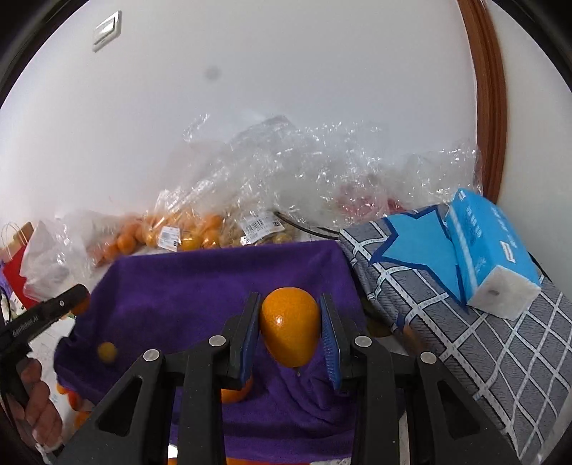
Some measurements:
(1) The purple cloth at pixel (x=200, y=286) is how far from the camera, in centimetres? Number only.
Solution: 25.2
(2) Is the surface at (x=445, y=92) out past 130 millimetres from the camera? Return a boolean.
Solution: True
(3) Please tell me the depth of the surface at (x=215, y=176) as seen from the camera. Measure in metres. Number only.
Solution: 0.350
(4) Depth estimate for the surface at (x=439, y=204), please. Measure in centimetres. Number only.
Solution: 29.2
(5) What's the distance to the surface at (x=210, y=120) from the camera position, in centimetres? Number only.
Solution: 32.2
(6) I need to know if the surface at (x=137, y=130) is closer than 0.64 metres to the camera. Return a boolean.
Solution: True
